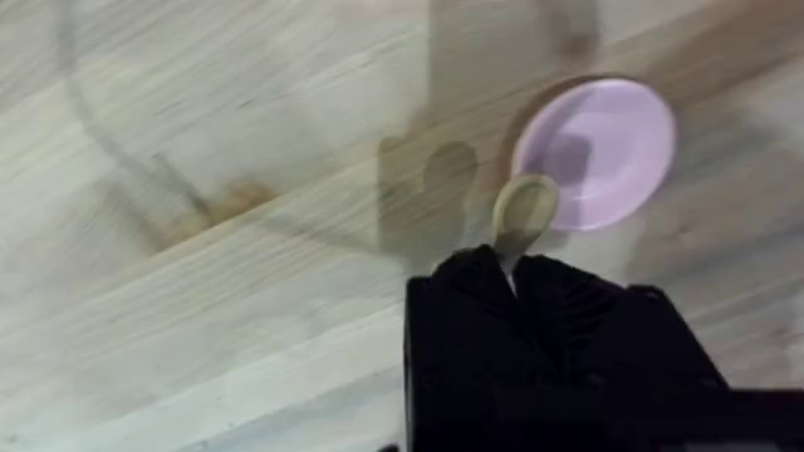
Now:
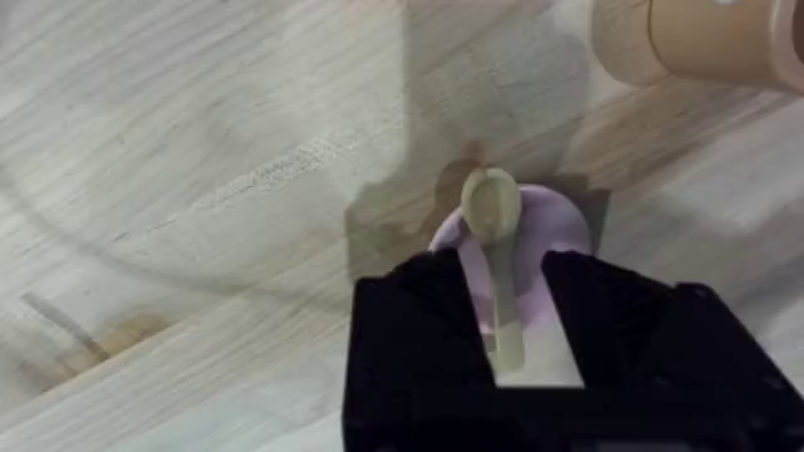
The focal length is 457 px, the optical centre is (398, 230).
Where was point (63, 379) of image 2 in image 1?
[176, 241]
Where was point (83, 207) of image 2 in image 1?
[217, 71]
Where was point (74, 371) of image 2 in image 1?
[187, 233]
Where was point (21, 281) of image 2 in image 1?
[155, 139]
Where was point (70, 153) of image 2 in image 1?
[214, 16]
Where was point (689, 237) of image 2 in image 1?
[769, 155]
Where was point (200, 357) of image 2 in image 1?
[298, 231]
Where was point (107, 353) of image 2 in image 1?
[217, 219]
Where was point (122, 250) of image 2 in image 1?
[245, 117]
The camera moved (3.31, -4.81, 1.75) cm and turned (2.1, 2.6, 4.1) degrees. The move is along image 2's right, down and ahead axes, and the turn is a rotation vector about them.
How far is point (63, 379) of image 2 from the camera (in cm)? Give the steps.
In image 1: (176, 241)
Lens distortion: small
Without the rotation = (176, 241) rotated by (-2.1, -2.6, -4.1) degrees = (151, 275)
Disparity in y = 275 - 379 = -104 px
Pixels from centre = 275 - 230 = 45 px
Depth = (focal length * move down - pixels from centre * move ahead) / disparity = (457 * (-4.81) - 45 * 1.75) / (-104) = (-2198.17 - 78.75) / (-104) = -2276.92 / (-104) = 21.9 cm
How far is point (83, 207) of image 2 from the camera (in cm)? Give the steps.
In image 1: (217, 71)
Lens distortion: small
Without the rotation = (217, 71) rotated by (-2.1, -2.6, -4.1) degrees = (184, 101)
Disparity in y = 101 - 207 = -106 px
Pixels from centre = 101 - 230 = -129 px
Depth = (focal length * move down - pixels from centre * move ahead) / disparity = (457 * (-4.81) - (-129) * 1.75) / (-106) = (-2198.17 - (-225.75)) / (-106) = -1972.42 / (-106) = 18.6 cm
